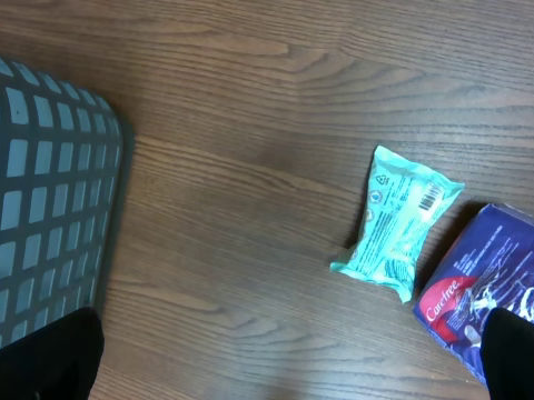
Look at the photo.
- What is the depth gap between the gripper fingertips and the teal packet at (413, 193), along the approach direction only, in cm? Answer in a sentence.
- The forward distance from the fingertips along the gripper's axis to the teal packet at (413, 193) is 22.6 centimetres.
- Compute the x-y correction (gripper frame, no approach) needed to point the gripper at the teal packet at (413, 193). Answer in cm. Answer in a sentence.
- The in-plane displacement from the gripper axis to the teal packet at (413, 193) amounts to 11.6 centimetres to the right and 6.5 centimetres down.
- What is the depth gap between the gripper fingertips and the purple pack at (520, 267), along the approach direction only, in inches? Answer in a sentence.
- Along the gripper's pointing direction, the purple pack at (520, 267) lies ahead of the fingertips by 5.9 inches.
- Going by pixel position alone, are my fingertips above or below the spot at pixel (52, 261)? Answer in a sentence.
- The fingertips appear below the spot at pixel (52, 261) in the 2D image.
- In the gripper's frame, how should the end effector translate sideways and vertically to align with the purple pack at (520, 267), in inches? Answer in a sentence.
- The in-plane displacement from the gripper axis to the purple pack at (520, 267) amounts to 6.9 inches to the right and 3.6 inches down.
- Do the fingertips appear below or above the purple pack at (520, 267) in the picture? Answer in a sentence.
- The fingertips appear below the purple pack at (520, 267) in the picture.
